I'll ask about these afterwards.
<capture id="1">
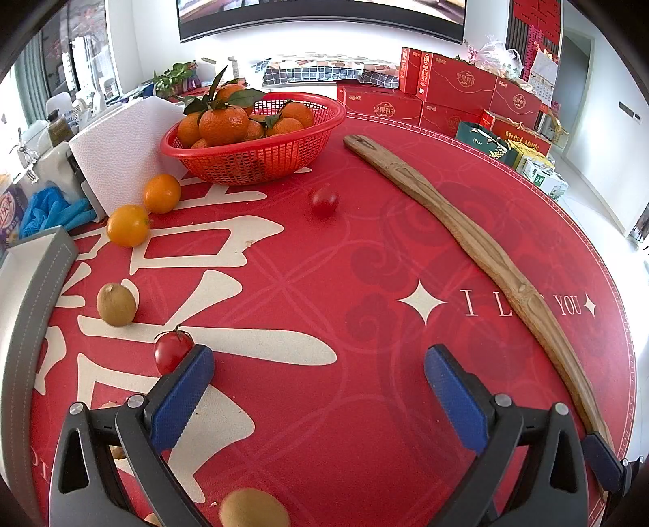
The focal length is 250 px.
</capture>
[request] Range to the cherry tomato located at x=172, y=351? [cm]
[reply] approximately 9.3 centimetres
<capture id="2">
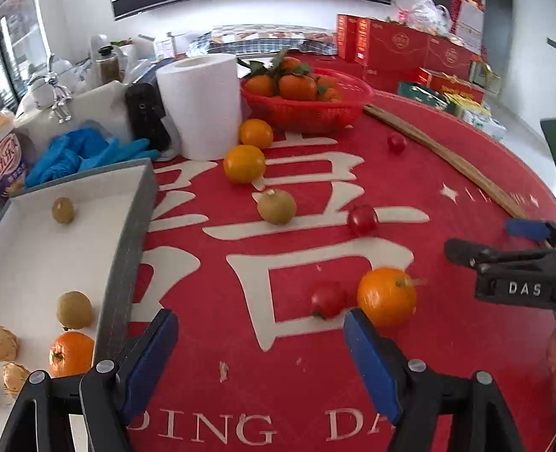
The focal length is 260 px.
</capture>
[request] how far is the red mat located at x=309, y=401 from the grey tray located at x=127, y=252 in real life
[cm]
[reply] approximately 14.3 centimetres
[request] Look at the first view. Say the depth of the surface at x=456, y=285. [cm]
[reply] approximately 13.6 centimetres
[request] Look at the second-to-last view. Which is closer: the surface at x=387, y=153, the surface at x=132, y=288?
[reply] the surface at x=132, y=288
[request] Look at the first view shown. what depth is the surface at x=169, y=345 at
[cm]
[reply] approximately 9.3 centimetres
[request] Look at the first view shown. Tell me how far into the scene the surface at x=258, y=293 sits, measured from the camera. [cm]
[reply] approximately 13.3 centimetres
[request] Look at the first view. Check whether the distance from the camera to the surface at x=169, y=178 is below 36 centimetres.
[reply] yes
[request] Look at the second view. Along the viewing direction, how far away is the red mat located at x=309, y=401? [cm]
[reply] approximately 11.3 centimetres
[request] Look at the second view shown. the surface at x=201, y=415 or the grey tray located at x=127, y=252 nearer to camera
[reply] the surface at x=201, y=415
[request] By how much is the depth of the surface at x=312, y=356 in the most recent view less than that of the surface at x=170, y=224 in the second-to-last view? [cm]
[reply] 4.0 centimetres
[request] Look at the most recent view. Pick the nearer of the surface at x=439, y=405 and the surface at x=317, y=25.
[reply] the surface at x=439, y=405
